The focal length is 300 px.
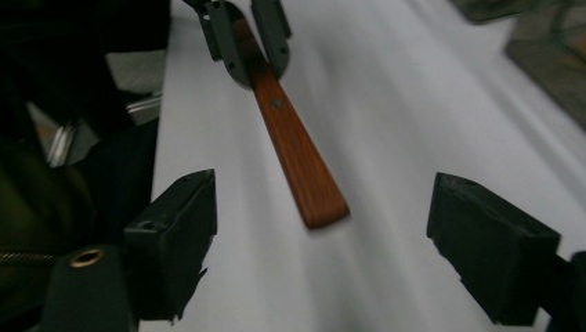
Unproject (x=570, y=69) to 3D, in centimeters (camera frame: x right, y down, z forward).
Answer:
(15.5, -5.4, 16.7)

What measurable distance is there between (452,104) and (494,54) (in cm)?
5.9

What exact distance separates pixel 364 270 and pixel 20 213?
0.22m

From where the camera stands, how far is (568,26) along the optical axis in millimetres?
163

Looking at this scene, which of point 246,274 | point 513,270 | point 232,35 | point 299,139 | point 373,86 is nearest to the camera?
point 513,270

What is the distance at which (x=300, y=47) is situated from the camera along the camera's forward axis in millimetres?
259

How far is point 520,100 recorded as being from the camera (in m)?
0.19

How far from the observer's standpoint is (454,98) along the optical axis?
0.657ft

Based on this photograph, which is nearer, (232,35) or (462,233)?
(462,233)

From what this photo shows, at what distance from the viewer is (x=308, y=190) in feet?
0.34

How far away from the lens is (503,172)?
166 mm

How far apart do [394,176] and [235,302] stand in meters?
0.11

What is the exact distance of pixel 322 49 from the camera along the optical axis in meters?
0.25

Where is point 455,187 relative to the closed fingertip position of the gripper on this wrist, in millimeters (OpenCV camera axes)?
(37, -1, -29)

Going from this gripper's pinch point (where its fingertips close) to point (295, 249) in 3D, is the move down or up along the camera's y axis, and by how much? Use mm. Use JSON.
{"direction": "down", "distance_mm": 38}

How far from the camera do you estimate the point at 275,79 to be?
0.469ft

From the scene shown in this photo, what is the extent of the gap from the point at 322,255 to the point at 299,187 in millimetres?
68

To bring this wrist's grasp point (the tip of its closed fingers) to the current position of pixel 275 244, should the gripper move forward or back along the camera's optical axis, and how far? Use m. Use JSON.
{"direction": "forward", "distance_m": 0.053}

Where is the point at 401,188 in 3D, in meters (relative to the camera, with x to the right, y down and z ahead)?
(0.062, 0.013, 0.171)

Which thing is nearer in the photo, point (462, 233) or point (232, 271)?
point (462, 233)

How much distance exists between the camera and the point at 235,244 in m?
0.17

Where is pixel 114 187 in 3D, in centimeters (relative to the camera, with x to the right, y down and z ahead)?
(-15.7, 1.9, 26.2)

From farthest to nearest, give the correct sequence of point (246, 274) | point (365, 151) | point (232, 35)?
point (365, 151), point (246, 274), point (232, 35)

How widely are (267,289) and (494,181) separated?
0.443 ft

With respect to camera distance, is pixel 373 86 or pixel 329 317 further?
pixel 373 86

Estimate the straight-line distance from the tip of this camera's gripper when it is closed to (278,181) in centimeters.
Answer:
7.7

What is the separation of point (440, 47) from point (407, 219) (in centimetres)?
14.8
